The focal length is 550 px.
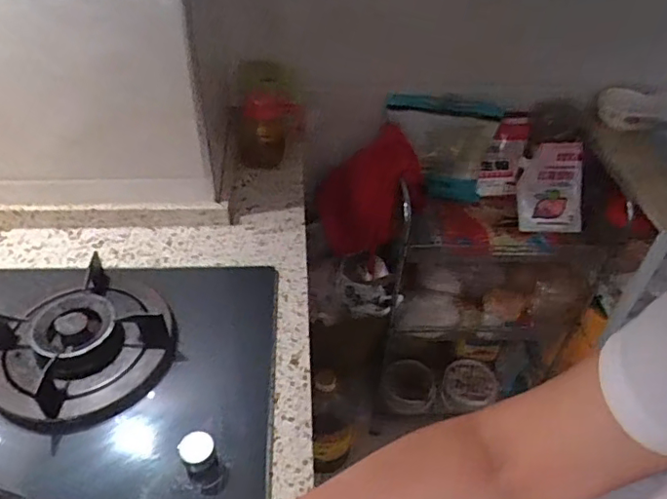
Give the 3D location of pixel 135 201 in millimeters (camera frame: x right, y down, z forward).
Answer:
(-337, -82, 933)

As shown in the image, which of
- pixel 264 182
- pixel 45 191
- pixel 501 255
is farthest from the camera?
pixel 501 255

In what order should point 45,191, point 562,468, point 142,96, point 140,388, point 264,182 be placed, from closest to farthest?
point 562,468 < point 140,388 < point 142,96 < point 45,191 < point 264,182

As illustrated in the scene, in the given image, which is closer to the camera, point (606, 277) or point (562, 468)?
point (562, 468)

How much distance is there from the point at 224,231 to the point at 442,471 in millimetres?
682

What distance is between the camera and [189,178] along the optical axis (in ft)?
2.962

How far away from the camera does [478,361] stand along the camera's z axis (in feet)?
5.209

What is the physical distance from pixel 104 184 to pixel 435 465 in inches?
29.80

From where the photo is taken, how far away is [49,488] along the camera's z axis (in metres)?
0.619

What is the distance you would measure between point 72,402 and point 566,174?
1054 mm

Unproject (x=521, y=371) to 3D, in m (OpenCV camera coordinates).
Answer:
(0.557, 0.363, 1.629)

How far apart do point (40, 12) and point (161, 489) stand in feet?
2.017

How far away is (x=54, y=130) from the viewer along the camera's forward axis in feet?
2.755

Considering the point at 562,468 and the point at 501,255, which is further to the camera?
the point at 501,255

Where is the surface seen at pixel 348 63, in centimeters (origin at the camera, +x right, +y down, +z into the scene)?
(3.2, -39.6, 117.1)

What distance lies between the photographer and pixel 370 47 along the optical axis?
1.083 m

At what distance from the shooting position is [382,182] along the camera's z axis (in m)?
1.179

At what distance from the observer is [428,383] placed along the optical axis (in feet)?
4.957

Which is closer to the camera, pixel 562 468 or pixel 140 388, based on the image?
pixel 562 468

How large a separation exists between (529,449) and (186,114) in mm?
673

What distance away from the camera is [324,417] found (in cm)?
147.6

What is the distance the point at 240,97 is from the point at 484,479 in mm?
979

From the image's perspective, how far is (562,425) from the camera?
1.113 feet
